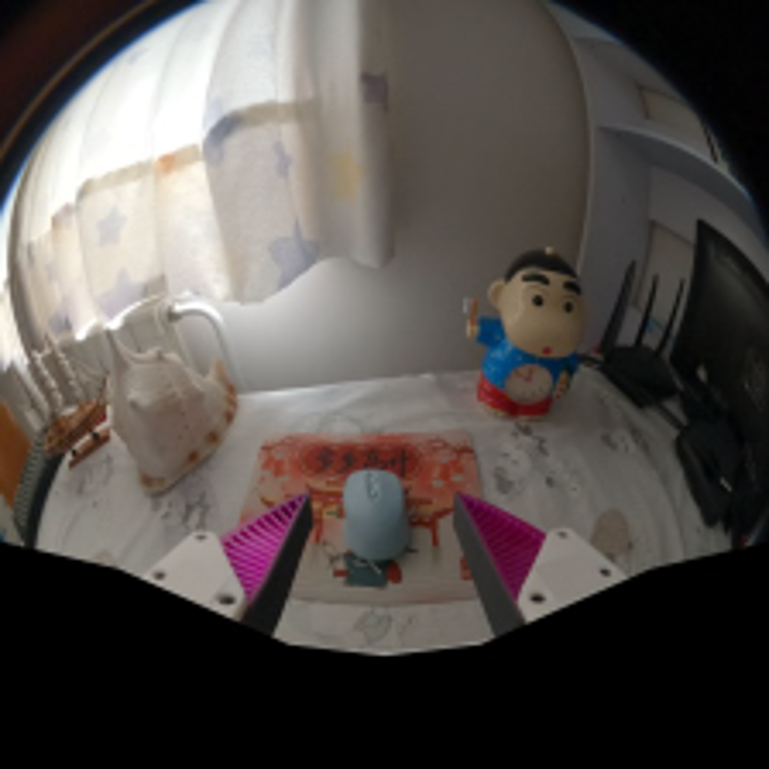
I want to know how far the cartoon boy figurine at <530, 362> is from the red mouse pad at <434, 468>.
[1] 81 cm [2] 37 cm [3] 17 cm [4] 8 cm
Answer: 3
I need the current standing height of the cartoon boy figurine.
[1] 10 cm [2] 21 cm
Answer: 2
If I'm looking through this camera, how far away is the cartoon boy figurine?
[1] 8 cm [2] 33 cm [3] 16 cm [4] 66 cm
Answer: 2
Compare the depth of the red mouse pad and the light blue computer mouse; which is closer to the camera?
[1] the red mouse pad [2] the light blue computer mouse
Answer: 2
